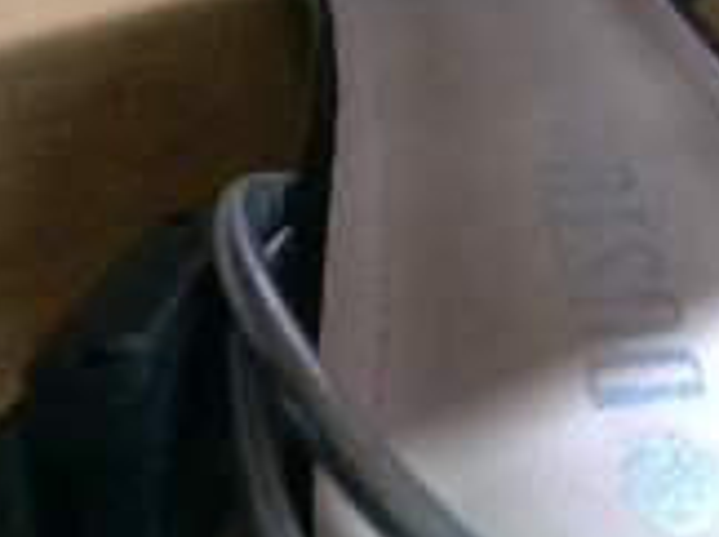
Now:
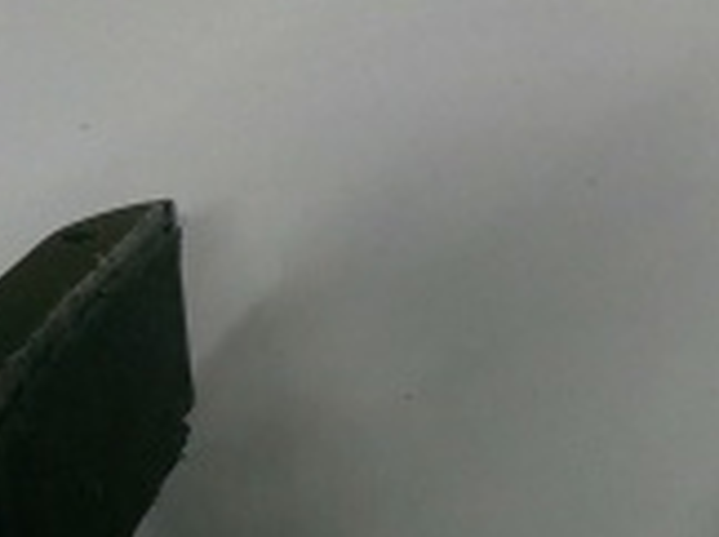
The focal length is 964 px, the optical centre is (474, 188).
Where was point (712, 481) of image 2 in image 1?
out of view
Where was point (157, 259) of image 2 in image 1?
on the gripper
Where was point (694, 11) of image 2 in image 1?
out of view
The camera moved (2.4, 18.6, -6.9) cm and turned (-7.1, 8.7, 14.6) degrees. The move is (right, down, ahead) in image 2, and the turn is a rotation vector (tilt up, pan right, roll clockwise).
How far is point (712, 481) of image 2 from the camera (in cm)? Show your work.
In image 1: out of view, so can't triangulate
Depth by eye ≈ 10.1 cm
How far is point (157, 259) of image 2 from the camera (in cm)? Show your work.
In image 1: it moves with the camera, so can't triangulate
Depth by eye ≈ 8.4 cm
